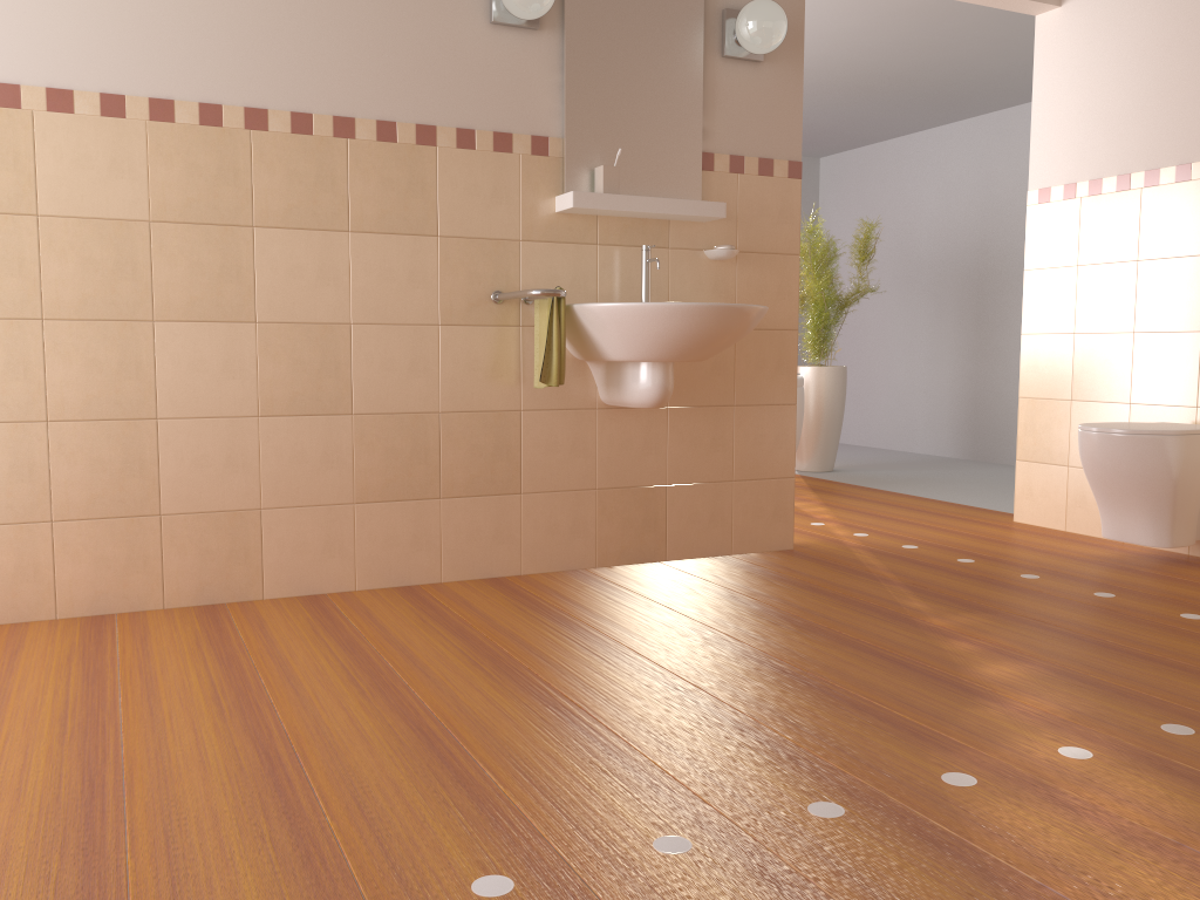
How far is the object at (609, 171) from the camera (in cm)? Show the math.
Edges: (618, 149), (615, 193)
True span ≈ 14.0 cm
Span in pixels = √((618 − 615)² + (193 − 149)²) = 44 px
Focal length ≈ 1040 px
Depth = focal length × true span ÷ span in pixels = 1040 × 14.0 ÷ 44 = 330.9 cm
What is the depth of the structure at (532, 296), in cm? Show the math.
Edges: (490, 298), (566, 294)
True span ≈ 22.6 cm
Span in pixels = √((566 − 490)² + (298 − 294)²) = 76 px
Depth = focal length × true span ÷ span in pixels = 1040 × 22.6 ÷ 76 = 309.3 cm
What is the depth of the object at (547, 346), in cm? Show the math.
Edges: (550, 297), (549, 386)
True span ≈ 27.2 cm
Span in pixels = √((550 − 549)² + (386 − 297)²) = 89 px
Depth = focal length × true span ÷ span in pixels = 1040 × 27.2 ÷ 89 = 317.8 cm
